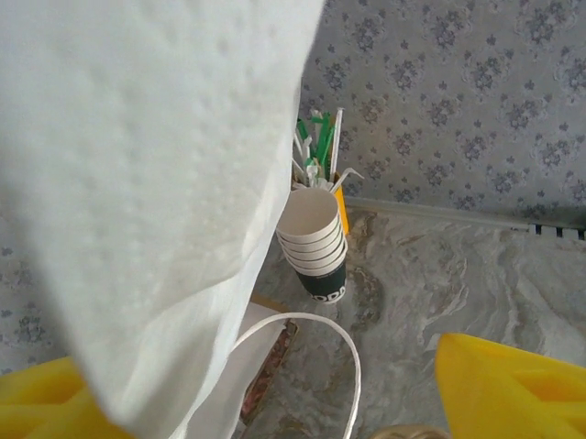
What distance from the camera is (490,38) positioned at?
1.578 ft

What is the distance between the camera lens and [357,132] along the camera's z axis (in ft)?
2.21

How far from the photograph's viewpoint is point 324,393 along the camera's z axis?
0.47m

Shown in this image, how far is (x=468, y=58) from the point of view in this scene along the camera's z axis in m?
0.51

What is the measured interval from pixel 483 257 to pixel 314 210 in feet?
0.99

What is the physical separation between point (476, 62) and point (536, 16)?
8.3cm

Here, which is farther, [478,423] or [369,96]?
[369,96]

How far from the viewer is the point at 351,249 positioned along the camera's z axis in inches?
24.82

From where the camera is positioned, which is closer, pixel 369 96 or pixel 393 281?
pixel 393 281

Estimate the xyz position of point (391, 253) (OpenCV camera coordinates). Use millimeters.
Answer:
(166, 57, 607)

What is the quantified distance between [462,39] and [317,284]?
15.73 inches

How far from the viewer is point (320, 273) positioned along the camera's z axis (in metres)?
0.49

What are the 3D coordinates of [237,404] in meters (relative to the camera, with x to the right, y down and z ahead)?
(-0.065, 0.216, 0.417)

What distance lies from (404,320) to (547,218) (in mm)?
343

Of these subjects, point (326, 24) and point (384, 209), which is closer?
point (326, 24)

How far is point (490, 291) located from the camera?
0.52 meters

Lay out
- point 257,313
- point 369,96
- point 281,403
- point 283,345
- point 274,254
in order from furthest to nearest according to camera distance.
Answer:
point 274,254 → point 369,96 → point 257,313 → point 283,345 → point 281,403

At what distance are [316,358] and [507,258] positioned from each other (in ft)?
1.09

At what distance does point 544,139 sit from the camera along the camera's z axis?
54.6 centimetres

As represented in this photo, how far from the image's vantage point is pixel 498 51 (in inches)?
19.20

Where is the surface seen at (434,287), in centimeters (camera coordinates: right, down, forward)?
(21.6, 10.4, 54.5)

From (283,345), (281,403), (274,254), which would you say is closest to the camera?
(281,403)

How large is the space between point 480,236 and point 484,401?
59.0cm
